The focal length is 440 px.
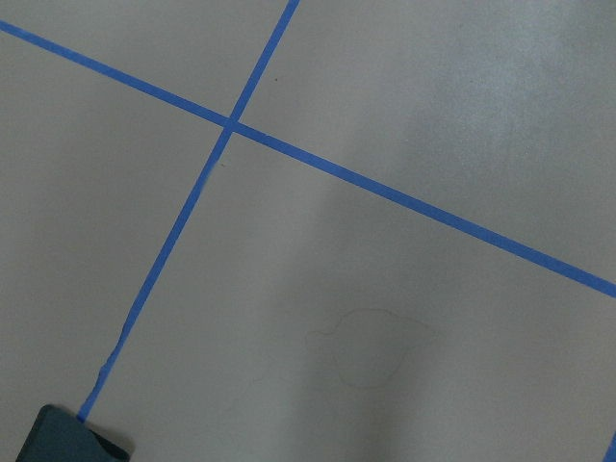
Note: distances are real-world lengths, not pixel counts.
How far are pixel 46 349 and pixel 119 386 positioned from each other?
0.085 metres

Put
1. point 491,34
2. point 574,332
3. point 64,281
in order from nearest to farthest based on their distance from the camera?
point 574,332 → point 491,34 → point 64,281

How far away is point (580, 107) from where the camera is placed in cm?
36.8

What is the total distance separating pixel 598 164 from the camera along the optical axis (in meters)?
0.360

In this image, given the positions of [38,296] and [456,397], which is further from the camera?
[38,296]

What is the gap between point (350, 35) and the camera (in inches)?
16.20

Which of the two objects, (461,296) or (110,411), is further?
(110,411)

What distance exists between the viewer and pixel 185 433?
1.281 feet

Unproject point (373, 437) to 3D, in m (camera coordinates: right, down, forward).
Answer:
(0.054, 0.171, 0.364)

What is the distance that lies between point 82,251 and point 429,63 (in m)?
0.371

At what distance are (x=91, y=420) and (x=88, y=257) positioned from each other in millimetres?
150

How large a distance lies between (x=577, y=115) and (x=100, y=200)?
43.8cm

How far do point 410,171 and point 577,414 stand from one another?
0.231m

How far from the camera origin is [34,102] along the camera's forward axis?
18.22 inches

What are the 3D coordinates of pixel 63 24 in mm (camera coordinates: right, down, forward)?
(-261, -218, 470)

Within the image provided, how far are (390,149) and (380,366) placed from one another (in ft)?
0.611

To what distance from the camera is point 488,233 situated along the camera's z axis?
369mm

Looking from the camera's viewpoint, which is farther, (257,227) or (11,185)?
(11,185)

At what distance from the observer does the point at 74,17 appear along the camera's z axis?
0.468m

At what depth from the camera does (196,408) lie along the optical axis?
0.392m

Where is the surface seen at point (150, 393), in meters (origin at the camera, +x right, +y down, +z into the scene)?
(-0.142, 0.148, 0.400)

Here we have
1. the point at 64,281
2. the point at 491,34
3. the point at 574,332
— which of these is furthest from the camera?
the point at 64,281

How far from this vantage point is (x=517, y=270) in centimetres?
36.1
